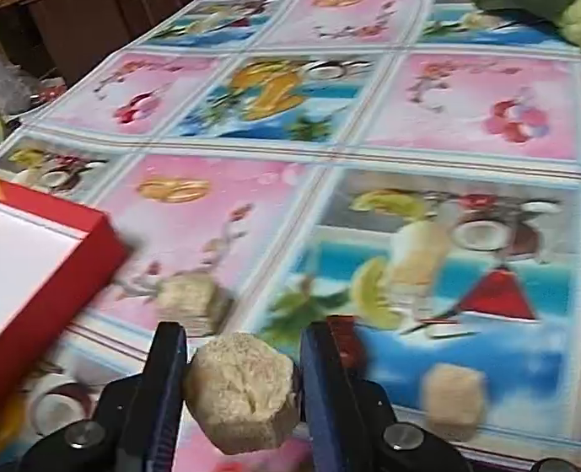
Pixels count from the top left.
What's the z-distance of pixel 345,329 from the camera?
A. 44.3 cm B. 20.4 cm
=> B
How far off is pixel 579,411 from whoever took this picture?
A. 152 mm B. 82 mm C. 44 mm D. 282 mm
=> A
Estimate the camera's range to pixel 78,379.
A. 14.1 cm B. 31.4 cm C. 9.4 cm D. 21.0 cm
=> D
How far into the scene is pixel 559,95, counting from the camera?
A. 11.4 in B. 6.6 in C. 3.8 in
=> A
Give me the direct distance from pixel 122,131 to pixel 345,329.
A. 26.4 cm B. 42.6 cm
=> A
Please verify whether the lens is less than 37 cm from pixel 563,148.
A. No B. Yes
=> B
